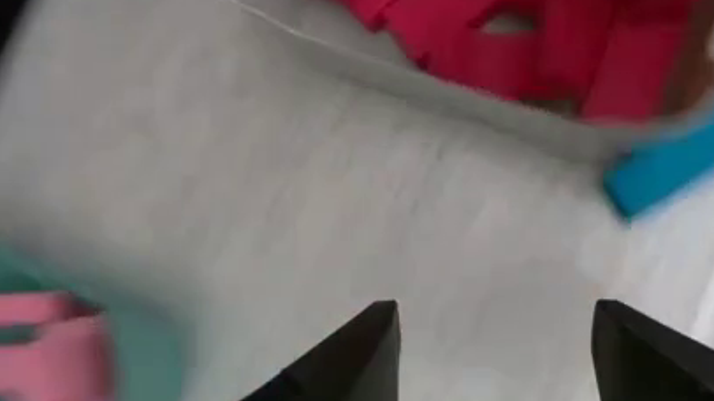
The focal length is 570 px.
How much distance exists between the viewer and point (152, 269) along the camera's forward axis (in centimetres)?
31.6

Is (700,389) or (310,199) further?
(310,199)

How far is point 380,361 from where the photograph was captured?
0.089 metres

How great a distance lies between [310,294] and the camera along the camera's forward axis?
286 mm

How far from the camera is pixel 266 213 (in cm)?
29.9

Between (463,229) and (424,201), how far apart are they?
0.023 m

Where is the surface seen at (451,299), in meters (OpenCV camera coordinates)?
(0.044, 0.046, 0.264)

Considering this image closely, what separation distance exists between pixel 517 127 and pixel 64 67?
25.9 centimetres

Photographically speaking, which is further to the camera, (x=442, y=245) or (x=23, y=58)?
(x=23, y=58)

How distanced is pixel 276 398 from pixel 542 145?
0.707 feet

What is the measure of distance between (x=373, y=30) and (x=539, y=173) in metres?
0.104

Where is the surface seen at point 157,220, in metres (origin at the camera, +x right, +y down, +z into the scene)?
(-0.103, 0.011, 0.319)

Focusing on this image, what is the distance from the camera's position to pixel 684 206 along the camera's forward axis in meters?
0.237

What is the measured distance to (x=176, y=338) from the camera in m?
0.306

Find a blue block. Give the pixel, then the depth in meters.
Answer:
[697,150], 0.224 meters

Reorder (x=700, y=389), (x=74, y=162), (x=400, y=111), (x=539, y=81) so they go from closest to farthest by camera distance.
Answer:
(x=700, y=389) → (x=539, y=81) → (x=400, y=111) → (x=74, y=162)

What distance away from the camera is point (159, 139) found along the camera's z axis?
1.069ft

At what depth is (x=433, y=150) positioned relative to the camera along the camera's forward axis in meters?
0.276
